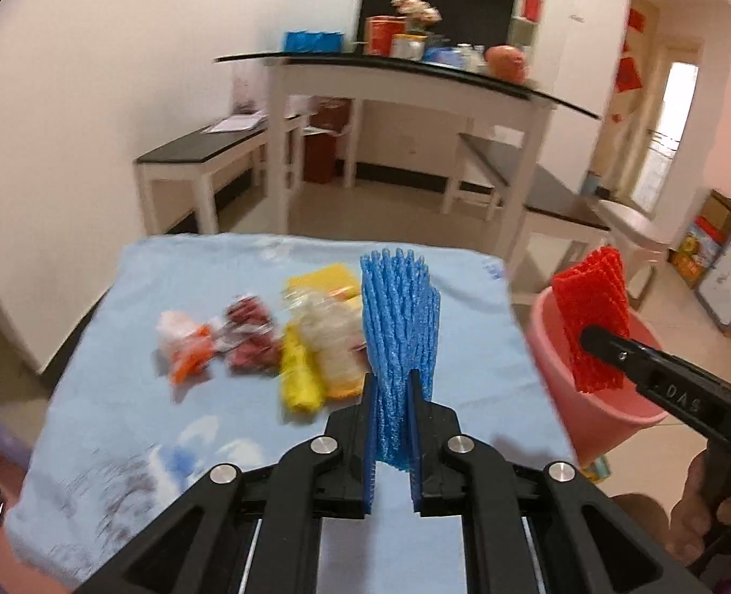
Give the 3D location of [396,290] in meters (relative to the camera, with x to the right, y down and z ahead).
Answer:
(0.013, -0.003, 0.136)

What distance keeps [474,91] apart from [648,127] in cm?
310.8

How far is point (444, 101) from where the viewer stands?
59.6cm

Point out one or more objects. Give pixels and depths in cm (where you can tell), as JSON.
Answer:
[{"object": "blue-clothed table", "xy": [139, 399], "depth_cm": 24.0}, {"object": "red sleeve", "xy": [596, 324], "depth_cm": 17.6}, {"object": "blue foam net sleeve", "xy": [399, 319]}]

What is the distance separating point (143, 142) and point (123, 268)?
82.0 centimetres

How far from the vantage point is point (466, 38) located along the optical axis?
1.074m

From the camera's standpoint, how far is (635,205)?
7.534 ft

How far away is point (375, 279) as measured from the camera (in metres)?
0.139

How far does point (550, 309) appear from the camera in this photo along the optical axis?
367mm

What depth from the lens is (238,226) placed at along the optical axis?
1.412 meters

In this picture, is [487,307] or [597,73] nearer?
[487,307]

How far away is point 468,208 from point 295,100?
3.675 ft

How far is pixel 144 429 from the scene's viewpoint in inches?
8.64

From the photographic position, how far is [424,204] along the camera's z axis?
174.3cm

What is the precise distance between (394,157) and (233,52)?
110.5 centimetres

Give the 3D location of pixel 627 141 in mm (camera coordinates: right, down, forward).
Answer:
(2582, -1576, 2230)

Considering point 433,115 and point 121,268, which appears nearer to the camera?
point 121,268

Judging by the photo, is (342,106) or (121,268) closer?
(121,268)
